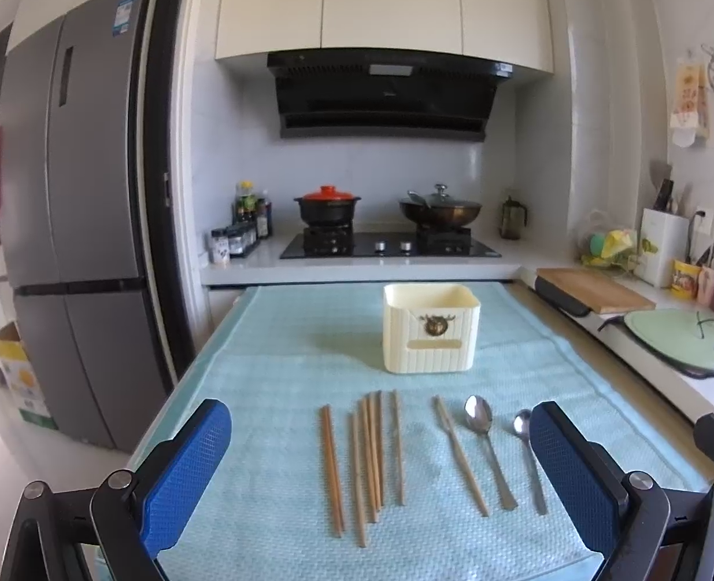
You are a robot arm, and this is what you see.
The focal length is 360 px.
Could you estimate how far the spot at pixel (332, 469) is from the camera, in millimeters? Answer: approx. 404 mm
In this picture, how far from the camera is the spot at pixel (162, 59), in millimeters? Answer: approx. 766 mm
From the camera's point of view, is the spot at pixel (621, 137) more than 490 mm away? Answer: yes
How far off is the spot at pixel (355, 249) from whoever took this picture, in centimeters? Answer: approx. 125.6 cm
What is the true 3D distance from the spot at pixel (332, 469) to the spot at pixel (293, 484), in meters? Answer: approx. 0.053 m
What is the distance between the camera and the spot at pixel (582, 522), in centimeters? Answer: approx. 6.2 cm
